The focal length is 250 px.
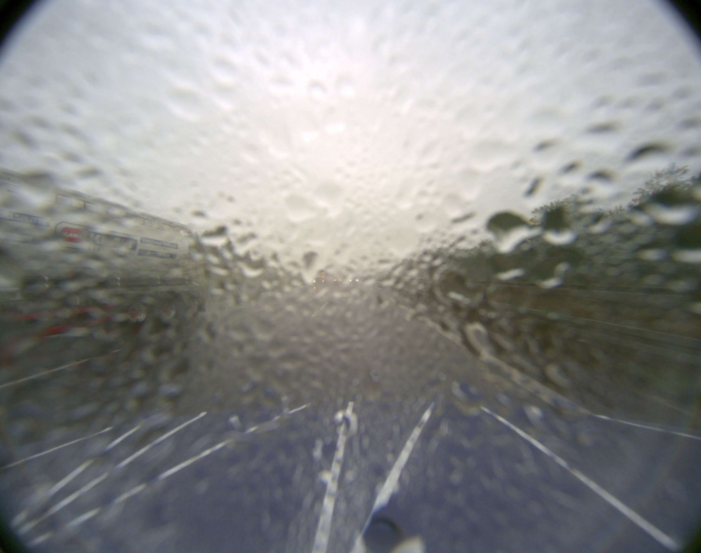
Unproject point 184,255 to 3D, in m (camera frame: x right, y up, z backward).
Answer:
(-6.43, 0.93, -9.42)

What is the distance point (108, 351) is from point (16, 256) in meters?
2.54

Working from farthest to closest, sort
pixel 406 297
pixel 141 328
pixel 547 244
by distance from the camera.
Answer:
pixel 547 244 > pixel 406 297 > pixel 141 328

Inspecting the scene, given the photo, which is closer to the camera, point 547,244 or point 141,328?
point 141,328

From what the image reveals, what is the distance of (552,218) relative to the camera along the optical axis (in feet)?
126

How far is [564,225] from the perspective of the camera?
34664 millimetres

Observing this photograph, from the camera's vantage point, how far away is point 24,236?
483 centimetres

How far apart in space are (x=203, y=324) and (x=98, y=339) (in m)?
2.63

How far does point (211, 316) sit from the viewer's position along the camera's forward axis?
10749 mm

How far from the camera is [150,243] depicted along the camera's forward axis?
7.90 metres

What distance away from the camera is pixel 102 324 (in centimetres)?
693

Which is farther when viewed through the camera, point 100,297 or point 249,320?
point 249,320

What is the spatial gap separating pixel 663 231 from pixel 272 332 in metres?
37.9

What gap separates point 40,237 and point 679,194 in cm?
4294

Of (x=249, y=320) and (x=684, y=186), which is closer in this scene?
(x=249, y=320)

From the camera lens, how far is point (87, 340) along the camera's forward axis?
241 inches

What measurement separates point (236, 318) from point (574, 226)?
43.9 m

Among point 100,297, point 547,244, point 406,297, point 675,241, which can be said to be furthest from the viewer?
point 547,244

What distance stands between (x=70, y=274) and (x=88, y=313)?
1918mm

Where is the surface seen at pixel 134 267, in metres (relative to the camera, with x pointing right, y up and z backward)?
(-6.51, 0.34, -7.35)

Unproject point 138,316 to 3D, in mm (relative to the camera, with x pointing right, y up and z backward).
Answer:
(-6490, -1132, -7499)

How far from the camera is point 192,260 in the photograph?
10470mm

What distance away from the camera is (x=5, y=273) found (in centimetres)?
467
